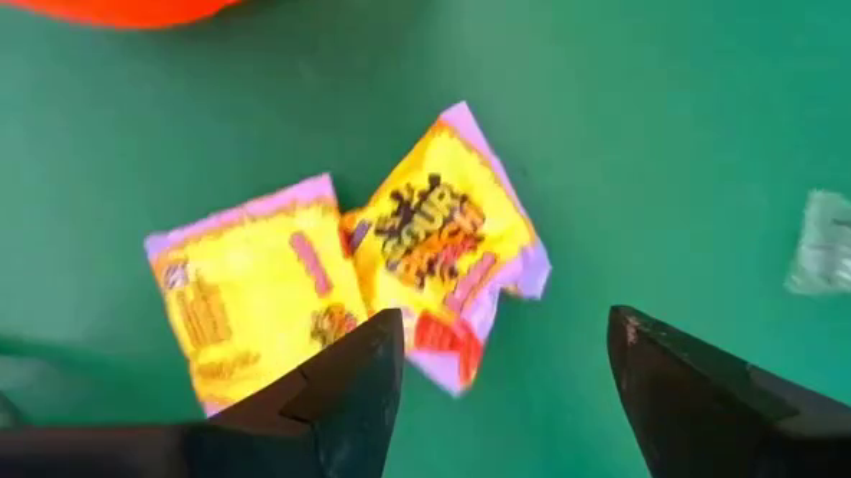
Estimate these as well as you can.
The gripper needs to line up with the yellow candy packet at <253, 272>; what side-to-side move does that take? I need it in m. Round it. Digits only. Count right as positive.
-0.09

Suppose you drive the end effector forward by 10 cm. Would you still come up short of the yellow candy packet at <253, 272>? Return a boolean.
False

